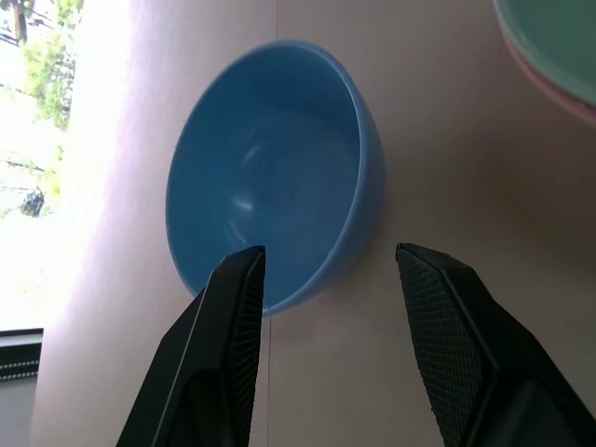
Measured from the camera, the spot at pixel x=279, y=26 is 250 mm away.
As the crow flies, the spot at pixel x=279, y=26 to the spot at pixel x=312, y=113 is 96 mm.
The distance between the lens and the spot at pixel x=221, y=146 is 216 mm.
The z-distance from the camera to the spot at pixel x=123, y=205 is 381 mm.
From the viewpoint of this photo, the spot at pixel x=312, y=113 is 196 mm away.
